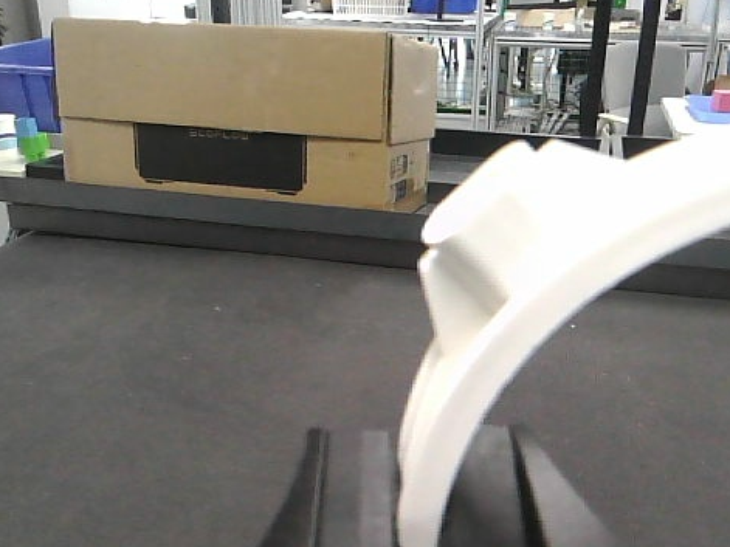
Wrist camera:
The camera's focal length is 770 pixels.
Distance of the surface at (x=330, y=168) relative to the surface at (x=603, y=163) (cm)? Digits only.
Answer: 93.4
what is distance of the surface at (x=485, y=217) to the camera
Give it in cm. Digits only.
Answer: 9.0
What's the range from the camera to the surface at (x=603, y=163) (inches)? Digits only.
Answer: 3.8
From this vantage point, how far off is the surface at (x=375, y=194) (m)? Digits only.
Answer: 1.017
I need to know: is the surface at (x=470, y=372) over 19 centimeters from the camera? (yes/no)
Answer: no
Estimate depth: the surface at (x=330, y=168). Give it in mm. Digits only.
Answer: 1020
